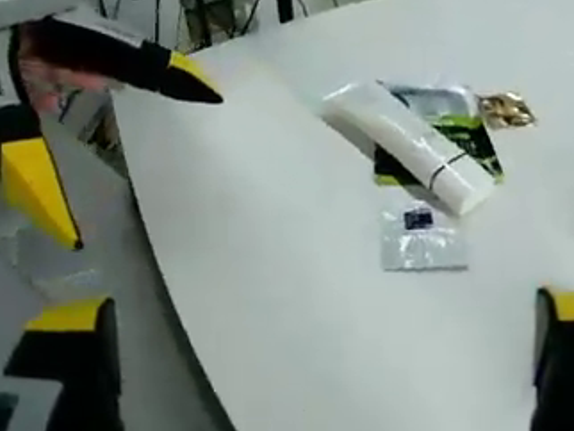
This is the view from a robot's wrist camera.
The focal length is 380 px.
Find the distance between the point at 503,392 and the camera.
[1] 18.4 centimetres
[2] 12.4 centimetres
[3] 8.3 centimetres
[1]
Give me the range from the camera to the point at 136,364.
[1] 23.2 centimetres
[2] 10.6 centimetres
[1]
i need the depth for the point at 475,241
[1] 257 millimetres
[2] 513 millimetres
[1]
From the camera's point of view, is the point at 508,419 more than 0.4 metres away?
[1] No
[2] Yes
[1]
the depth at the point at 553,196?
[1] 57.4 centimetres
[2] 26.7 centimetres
[2]
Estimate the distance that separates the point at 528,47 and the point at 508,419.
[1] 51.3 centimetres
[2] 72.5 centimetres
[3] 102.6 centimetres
[1]
